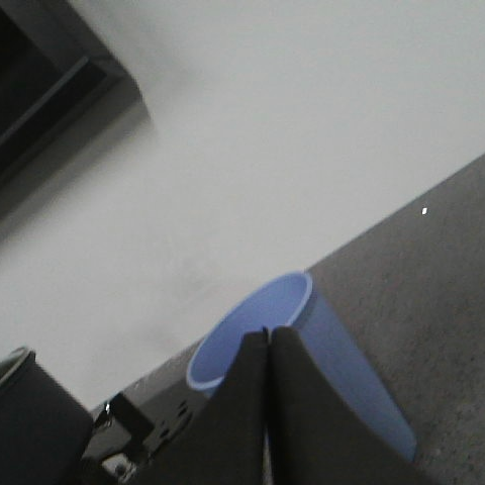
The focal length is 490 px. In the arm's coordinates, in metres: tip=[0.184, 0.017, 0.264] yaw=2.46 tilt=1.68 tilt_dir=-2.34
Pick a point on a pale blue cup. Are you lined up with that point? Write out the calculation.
Pale blue cup: pixel (287, 302)
Where the gripper would land, going straight down: below the picture
Gap right in the picture ≈ -0.022 m
Gap up in the picture ≈ 0.162 m
Picture right, in the arm's axes = (cos(yaw), sin(yaw)) = (cos(2.46), sin(2.46)) = (-0.777, 0.630)
Picture up, in the arm's axes = (-sin(yaw), cos(yaw)) = (-0.630, -0.777)
Move = gap right × picture right + gap up × picture up = -0.022 × (-0.777, 0.630) + 0.162 × (-0.630, -0.777) = (-0.085, -0.140) m
Goal = tip + move = (0.184, 0.017) + (-0.085, -0.140) = (0.099, -0.123) m
Distance to move = √((-0.085)² + (-0.140)²) = 0.164 m
Lined up (within 0.02 m)? 0.164 ≥ 0.02, so no
